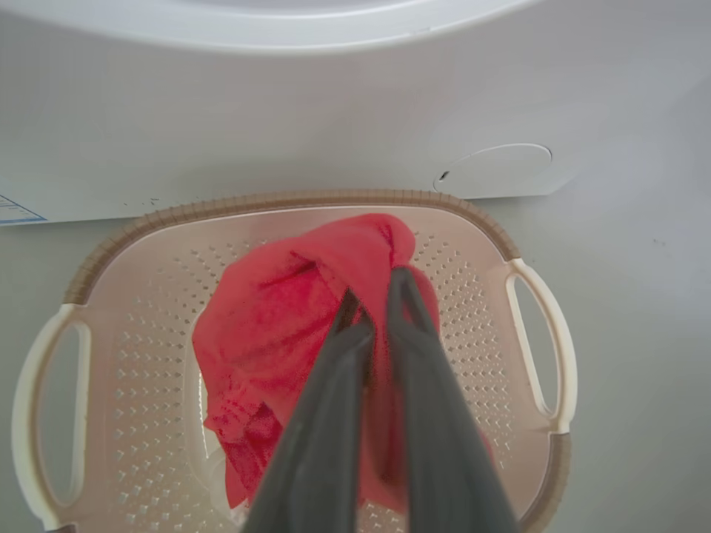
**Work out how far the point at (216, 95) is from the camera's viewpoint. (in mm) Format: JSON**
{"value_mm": 223}

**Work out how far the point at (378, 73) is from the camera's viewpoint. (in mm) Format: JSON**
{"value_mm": 212}

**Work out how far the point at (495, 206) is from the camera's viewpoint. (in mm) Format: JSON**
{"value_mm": 446}

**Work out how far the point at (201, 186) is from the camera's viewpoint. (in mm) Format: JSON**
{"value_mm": 326}

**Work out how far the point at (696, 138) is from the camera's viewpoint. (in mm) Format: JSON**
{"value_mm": 509}

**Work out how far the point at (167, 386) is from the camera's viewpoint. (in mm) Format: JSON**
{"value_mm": 325}

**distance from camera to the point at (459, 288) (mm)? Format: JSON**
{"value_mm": 327}

